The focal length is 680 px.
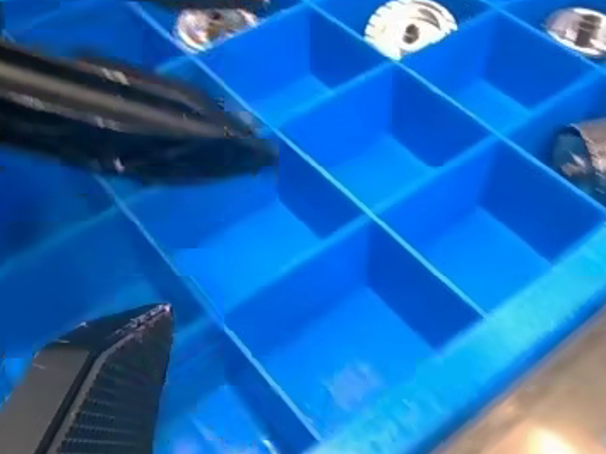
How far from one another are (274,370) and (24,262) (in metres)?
0.082

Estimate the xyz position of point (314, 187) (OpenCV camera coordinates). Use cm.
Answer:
(0.4, -1.3, 23.2)

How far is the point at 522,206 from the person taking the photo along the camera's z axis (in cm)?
23.5

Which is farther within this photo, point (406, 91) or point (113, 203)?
point (406, 91)

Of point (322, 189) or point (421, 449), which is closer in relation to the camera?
point (421, 449)

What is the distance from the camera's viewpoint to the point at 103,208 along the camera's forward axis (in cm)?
23.8

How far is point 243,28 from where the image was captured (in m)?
0.304

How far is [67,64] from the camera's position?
0.158 metres

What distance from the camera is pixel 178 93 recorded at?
17.4 cm

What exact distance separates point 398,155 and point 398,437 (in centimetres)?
15.2

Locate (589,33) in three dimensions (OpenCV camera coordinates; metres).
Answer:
(0.120, -0.081, 0.279)

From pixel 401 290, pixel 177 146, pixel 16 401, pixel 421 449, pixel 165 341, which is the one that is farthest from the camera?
pixel 401 290

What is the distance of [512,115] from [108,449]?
0.809 ft

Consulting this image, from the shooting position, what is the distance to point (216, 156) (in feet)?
0.591

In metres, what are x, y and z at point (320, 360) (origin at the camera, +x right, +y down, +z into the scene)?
(0.006, 0.043, 0.215)

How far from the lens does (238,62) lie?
28.4 centimetres

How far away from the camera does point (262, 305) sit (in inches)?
7.80

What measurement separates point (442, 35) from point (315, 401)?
16.2 centimetres

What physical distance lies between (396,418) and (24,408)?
9.4 centimetres

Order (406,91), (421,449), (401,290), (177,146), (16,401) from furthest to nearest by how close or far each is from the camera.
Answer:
(406,91) > (401,290) > (177,146) > (421,449) > (16,401)

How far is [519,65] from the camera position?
0.278 metres

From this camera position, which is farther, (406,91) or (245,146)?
(406,91)

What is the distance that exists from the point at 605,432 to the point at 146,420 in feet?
0.537
